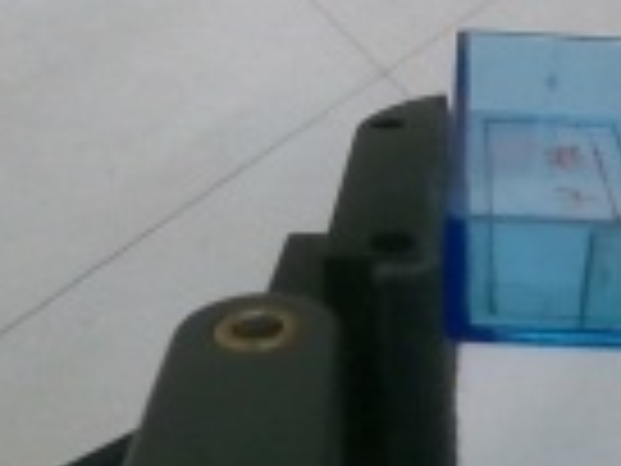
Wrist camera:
- Need to know the nearer one: pixel (107, 395) or pixel (408, 386). Reply in plain English.
- Pixel (408, 386), I think.
- What's the distance to pixel (340, 15) from the camera position? Use centimeters. Reply in plain English.
- 21.5 cm.
- Estimate the camera's range to pixel (11, 459). Use centimeters. Reply in plain English.
- Close to 16.9 cm.
- Pixel (349, 267) — depth? Use centimeters. Reply in plain English.
- The depth is 8.8 cm.
- depth from camera for pixel (244, 6)
Use centimeters. Reply in plain English.
- I'd say 21.4 cm.
- how far away is pixel (586, 280) from the camera in this shot
Use centimeters. Reply in plain English.
- 9.0 cm, roughly.
